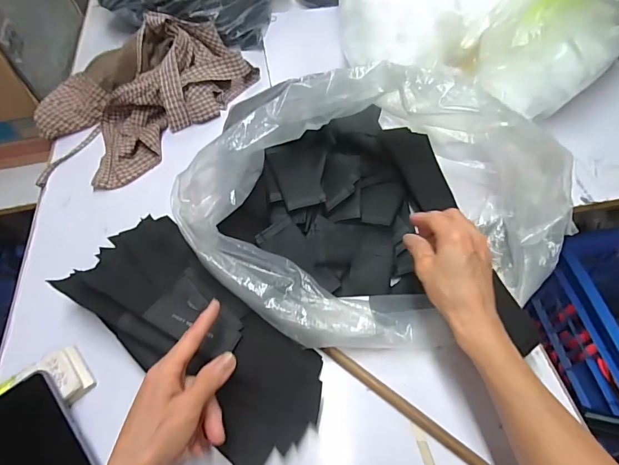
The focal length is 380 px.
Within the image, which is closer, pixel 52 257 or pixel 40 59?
pixel 52 257

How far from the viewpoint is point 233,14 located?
30.04 inches

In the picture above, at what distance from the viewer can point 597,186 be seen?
1.742 ft

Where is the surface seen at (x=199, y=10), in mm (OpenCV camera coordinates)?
(-211, -423, 736)

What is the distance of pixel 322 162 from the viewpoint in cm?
49.1

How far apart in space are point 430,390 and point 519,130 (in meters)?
0.288

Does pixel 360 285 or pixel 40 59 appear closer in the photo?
pixel 360 285

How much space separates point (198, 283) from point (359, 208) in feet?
0.707

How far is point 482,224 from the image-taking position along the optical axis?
499 mm

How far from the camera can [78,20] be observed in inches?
33.34

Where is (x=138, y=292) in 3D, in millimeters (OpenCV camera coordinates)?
(-191, 67, 430)

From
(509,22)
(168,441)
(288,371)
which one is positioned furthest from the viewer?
(509,22)

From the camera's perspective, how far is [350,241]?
461 mm

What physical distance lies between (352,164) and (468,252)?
219 mm

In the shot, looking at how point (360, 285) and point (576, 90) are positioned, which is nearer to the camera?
point (360, 285)

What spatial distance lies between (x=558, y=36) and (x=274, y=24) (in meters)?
0.519

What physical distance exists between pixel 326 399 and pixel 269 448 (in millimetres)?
74

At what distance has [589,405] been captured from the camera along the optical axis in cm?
78.7

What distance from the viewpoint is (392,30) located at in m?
0.593

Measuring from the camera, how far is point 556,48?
52.7 cm

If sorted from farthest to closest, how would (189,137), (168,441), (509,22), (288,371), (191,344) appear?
(189,137) → (509,22) → (288,371) → (191,344) → (168,441)

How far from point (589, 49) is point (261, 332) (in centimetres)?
58.3

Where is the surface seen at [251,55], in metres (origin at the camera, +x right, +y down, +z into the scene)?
(-0.115, -0.353, 0.768)
